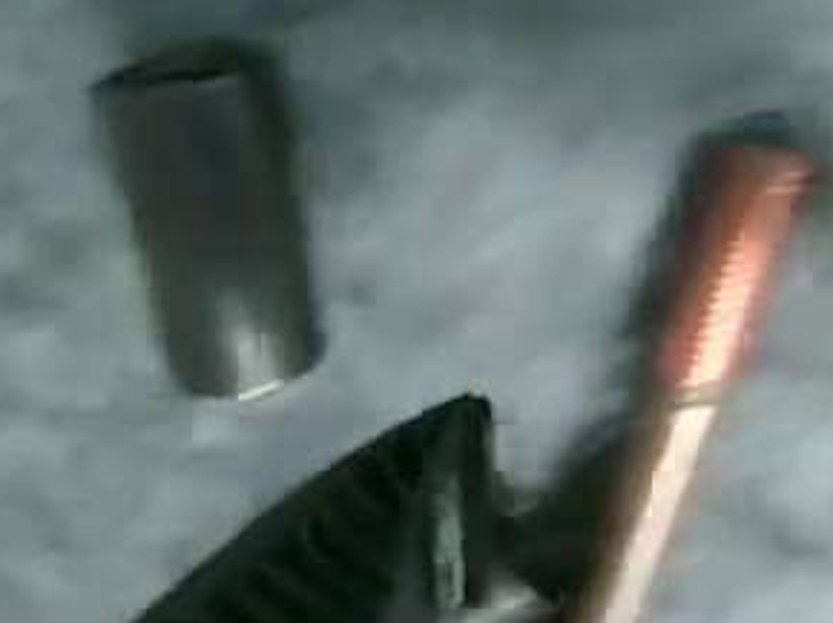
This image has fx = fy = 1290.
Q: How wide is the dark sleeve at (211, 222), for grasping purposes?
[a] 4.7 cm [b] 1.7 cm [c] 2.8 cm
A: [b]
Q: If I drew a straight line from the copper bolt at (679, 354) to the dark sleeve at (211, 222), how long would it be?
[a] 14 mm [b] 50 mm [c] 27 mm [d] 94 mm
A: [b]
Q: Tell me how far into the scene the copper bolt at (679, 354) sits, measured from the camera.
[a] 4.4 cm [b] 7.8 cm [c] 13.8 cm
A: [c]
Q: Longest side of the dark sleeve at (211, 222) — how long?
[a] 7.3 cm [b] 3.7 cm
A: [b]
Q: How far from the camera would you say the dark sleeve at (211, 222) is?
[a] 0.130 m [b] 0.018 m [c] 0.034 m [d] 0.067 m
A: [a]
